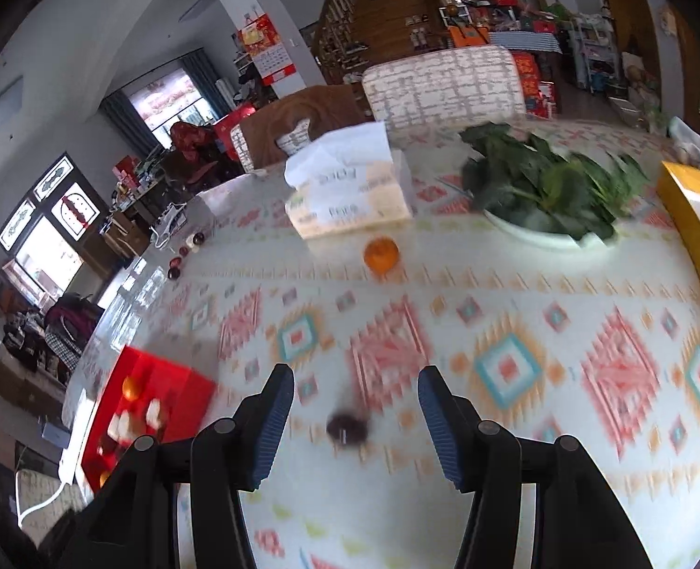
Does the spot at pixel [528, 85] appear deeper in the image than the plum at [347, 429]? Yes
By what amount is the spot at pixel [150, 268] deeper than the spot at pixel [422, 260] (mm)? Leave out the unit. 350
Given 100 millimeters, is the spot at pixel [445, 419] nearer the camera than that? Yes
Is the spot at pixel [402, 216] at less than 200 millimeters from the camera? No
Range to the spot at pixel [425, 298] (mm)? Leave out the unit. 234
